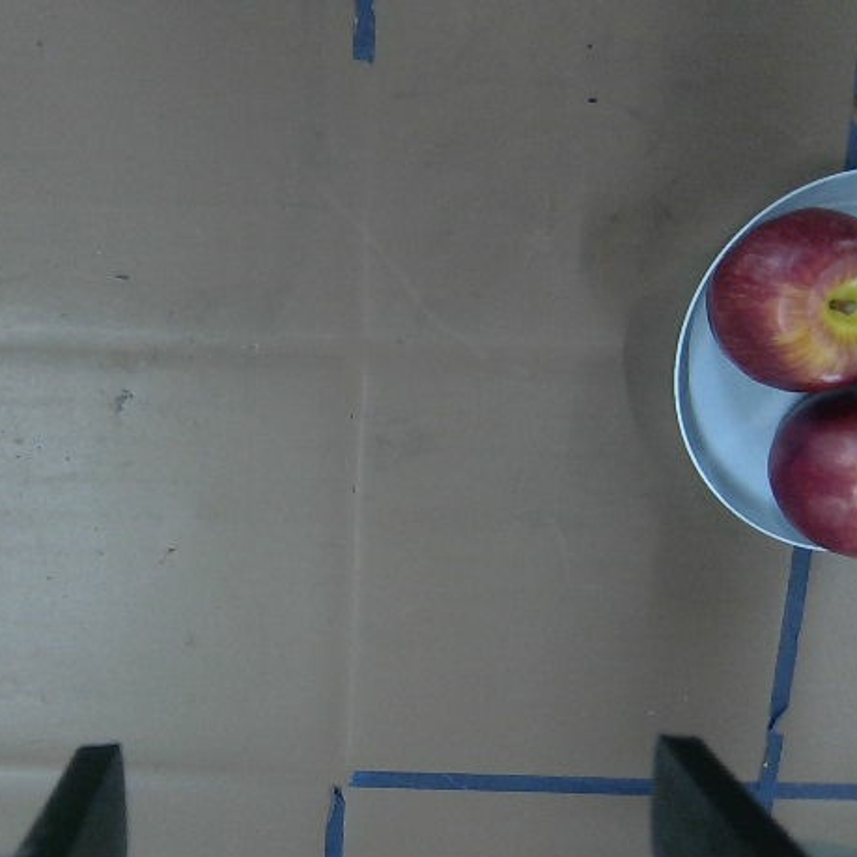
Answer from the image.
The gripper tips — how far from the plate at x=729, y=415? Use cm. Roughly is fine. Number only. 34
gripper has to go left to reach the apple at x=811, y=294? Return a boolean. false
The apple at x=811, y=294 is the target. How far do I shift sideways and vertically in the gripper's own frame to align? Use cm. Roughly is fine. 19 right; 10 up
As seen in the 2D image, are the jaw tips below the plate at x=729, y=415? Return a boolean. true
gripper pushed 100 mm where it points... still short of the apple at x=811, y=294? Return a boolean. true
